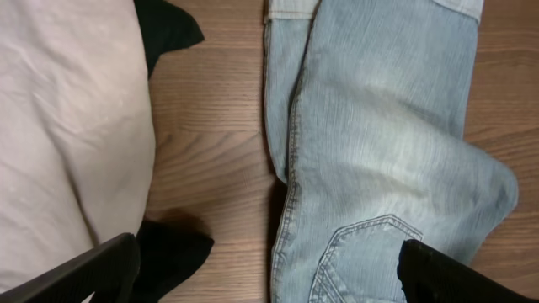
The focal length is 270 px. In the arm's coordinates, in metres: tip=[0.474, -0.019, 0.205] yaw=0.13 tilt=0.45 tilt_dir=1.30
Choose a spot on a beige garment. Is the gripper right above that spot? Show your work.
Beige garment: at (77, 141)
Spot straight below the gripper: (233, 174)
Gap right in the image ≈ -0.139 m
Gap up in the image ≈ 0.034 m
Image right, in the arm's axes = (cos(yaw), sin(yaw)) = (cos(0.13), sin(0.13)) = (0.992, 0.130)
Image up, in the arm's axes = (-sin(yaw), cos(yaw)) = (-0.130, 0.992)
Move = gap right · image right + gap up · image up = -0.139 · (0.992, 0.130) + 0.034 · (-0.130, 0.992) = (-0.142, 0.016) m
Goal = tip + move = (0.474, -0.019) + (-0.142, 0.016) = (0.332, -0.003) m
Length of the move = √((-0.142)² + 0.016²) = 0.143 m
Lined up (within 0.02 m)? 0.143 ≥ 0.02, so no
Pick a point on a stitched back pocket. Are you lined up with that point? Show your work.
Stitched back pocket: at (356, 279)
Spot straight below the gripper: (233, 174)
Gap right in the image ≈ 0.141 m
Gap up in the image ≈ -0.120 m
Image right, in the arm's axes = (cos(yaw), sin(yaw)) = (cos(0.13), sin(0.13)) = (0.992, 0.130)
Image up, in the arm's axes = (-sin(yaw), cos(yaw)) = (-0.130, 0.992)
Move = gap right · image right + gap up · image up = 0.141 · (0.992, 0.130) + (-0.120) · (-0.130, 0.992) = (0.155, -0.101) m
Goal = tip + move = (0.474, -0.019) + (0.155, -0.101) = (0.629, -0.120) m
Length of the move = √(0.155² + (-0.101)²) = 0.185 m
Lined up (within 0.02 m)? 0.185 ≥ 0.02, so no
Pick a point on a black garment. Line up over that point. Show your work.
Black garment: at (171, 32)
Spot straight below the gripper: (233, 174)
Gap right in the image ≈ -0.064 m
Gap up in the image ≈ 0.145 m
Image right, in the arm's axes = (cos(yaw), sin(yaw)) = (cos(0.13), sin(0.13)) = (0.992, 0.130)
Image up, in the arm's axes = (-sin(yaw), cos(yaw)) = (-0.130, 0.992)
Move = gap right · image right + gap up · image up = -0.064 · (0.992, 0.130) + 0.145 · (-0.130, 0.992) = (-0.082, 0.136) m
Goal = tip + move = (0.474, -0.019) + (-0.082, 0.136) = (0.392, 0.117) m
Length of the move = √((-0.082)² + 0.136²) = 0.159 m
Lined up before the move (within 0.02 m)? 0.159 ≥ 0.02, so no
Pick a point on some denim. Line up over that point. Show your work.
Denim: at (392, 183)
Spot straight below the gripper: (233, 174)
Gap right in the image ≈ 0.177 m
Gap up in the image ≈ -0.009 m
Image right, in the arm's axes = (cos(yaw), sin(yaw)) = (cos(0.13), sin(0.13)) = (0.992, 0.130)
Image up, in the arm's axes = (-sin(yaw), cos(yaw)) = (-0.130, 0.992)
Move = gap right · image right + gap up · image up = 0.177 · (0.992, 0.130) + (-0.009) · (-0.130, 0.992) = (0.177, 0.014) m
Goal = tip + move = (0.474, -0.019) + (0.177, 0.014) = (0.651, -0.005) m
Length of the move = √(0.177² + 0.014²) = 0.178 m
Lined up before the move (within 0.02 m)? 0.178 ≥ 0.02, so no
